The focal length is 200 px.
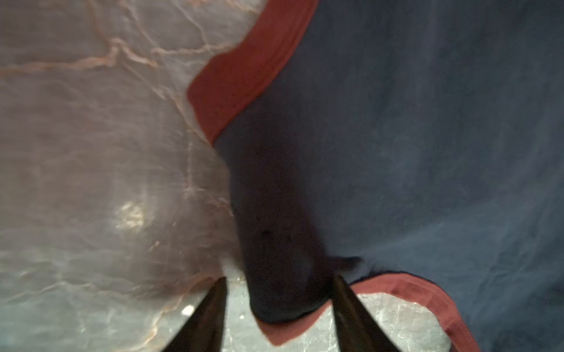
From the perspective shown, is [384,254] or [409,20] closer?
[409,20]

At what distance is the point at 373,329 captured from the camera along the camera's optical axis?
0.208 feet

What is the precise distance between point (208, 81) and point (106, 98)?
36mm

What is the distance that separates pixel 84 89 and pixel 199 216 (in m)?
0.060

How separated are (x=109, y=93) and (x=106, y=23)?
21mm

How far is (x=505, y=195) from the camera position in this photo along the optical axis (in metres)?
0.130

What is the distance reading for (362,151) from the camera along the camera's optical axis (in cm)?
9.7

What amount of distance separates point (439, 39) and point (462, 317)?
0.660 ft

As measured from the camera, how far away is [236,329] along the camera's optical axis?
10.8 centimetres

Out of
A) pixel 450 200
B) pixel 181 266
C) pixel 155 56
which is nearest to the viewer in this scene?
pixel 155 56

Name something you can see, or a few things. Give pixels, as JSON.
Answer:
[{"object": "shoulder strap", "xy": [280, 243]}]

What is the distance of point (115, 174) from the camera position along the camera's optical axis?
0.077 meters

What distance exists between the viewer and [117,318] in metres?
0.090

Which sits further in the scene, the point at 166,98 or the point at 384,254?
the point at 384,254

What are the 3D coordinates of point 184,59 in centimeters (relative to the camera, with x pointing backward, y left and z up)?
(-7.5, 3.6, 4.1)

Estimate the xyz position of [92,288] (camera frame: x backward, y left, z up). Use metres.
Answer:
(-0.084, 0.081, -0.046)

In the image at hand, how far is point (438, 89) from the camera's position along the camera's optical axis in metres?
0.099

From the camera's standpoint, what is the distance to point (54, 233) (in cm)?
7.6
